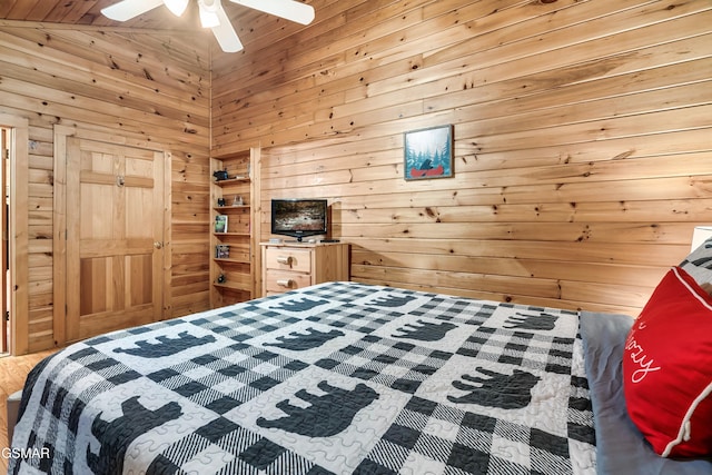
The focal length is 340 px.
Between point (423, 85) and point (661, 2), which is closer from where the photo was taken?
point (661, 2)

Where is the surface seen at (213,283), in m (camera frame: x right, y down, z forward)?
(-1.87, 0.60, 4.38)

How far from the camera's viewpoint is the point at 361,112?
3121 mm

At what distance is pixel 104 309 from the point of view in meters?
3.41

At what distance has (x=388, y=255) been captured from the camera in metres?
3.02

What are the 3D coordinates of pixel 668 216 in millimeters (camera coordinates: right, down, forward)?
(1833, -124, 1969)

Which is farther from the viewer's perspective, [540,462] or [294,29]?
[294,29]

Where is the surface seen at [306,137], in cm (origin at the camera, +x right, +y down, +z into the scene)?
(-51, -104, 348)

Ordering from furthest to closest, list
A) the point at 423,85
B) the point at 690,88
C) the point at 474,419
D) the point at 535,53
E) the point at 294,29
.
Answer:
the point at 294,29
the point at 423,85
the point at 535,53
the point at 690,88
the point at 474,419

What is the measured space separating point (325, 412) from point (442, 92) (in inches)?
102

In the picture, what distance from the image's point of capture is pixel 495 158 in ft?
8.14

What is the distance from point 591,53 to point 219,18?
2.42 m

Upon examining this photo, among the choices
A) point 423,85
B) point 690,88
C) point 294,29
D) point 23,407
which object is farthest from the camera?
point 294,29

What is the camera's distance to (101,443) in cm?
71

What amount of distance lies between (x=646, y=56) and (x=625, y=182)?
748mm

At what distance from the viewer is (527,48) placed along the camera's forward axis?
2.35 meters

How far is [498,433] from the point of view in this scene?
0.67 metres

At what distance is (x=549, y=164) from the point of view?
2.30m

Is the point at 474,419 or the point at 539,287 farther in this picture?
the point at 539,287

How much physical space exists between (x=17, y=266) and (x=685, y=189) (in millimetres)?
4886

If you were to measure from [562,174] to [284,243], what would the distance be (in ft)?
7.48

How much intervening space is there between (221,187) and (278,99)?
57.7 inches

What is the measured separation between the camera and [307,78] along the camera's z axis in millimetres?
3480
